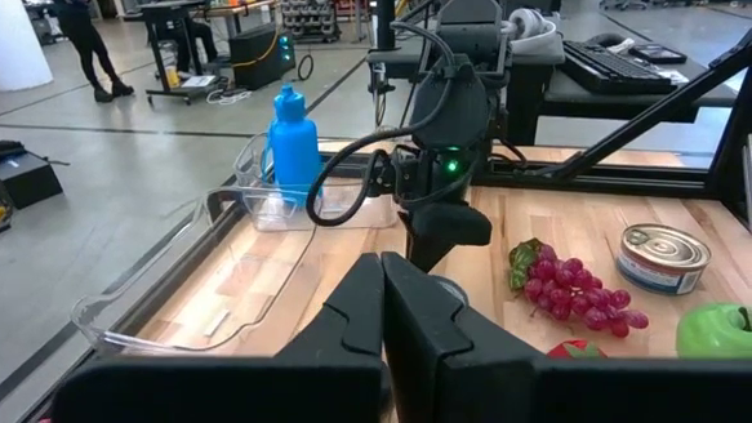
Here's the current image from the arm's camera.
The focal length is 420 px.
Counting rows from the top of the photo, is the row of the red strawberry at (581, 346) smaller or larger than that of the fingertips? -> larger
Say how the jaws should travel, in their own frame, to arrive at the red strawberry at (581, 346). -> 0.19 metres right, 0.19 metres down, 0.19 metres forward
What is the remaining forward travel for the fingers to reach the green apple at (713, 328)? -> about 0.20 metres
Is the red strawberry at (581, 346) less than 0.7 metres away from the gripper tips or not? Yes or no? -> yes
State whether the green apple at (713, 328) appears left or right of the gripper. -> right
